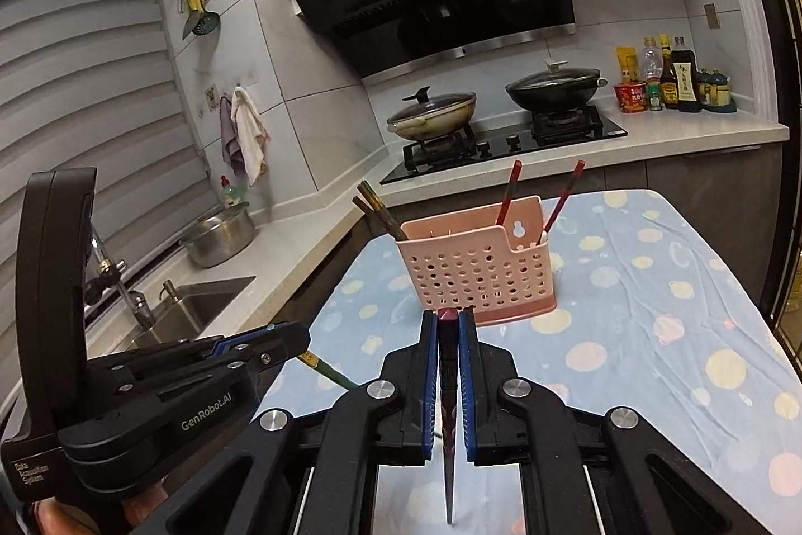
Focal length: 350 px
Compared to 90 millimeters, is the pink perforated utensil basket wider? (yes/no)
Answer: yes
Which is nearer to us in this shot, the dark red chopstick @ (x=517, y=169) or the metal pot @ (x=430, y=118)?
Answer: the dark red chopstick
